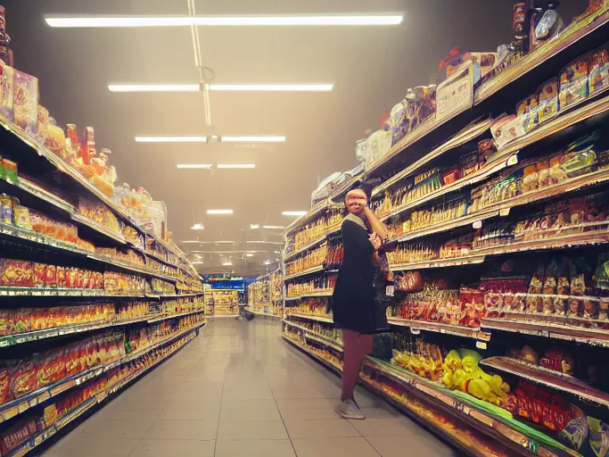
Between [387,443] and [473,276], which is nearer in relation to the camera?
[387,443]

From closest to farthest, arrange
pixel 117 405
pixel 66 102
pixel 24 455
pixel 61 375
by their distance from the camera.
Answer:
pixel 24 455
pixel 61 375
pixel 117 405
pixel 66 102

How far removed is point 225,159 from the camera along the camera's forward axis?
9158mm

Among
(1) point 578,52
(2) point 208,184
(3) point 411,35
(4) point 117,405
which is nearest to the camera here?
(1) point 578,52

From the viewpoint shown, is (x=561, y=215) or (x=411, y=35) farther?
(x=411, y=35)

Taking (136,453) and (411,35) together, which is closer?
(136,453)

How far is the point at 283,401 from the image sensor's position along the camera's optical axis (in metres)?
3.95

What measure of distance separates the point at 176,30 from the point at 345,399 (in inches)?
175

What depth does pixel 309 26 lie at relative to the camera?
4.82 m

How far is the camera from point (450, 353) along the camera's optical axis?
2927 millimetres

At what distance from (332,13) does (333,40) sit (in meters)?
0.51

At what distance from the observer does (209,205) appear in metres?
14.2

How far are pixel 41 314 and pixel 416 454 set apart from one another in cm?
260

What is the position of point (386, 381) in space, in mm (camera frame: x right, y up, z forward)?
(771, -1439, 3835)

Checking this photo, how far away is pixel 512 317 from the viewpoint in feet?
7.18

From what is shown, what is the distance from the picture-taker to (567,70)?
1.99 metres

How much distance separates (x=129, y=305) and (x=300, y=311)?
348cm

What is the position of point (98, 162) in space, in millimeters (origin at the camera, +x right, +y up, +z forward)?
(-2077, 670, 4098)

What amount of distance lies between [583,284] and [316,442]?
1.93 m

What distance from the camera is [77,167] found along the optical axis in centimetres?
354

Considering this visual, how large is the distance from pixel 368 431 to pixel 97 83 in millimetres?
5844

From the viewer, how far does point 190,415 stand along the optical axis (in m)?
3.42

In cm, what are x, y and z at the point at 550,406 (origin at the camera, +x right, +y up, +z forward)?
(122, -88, 202)
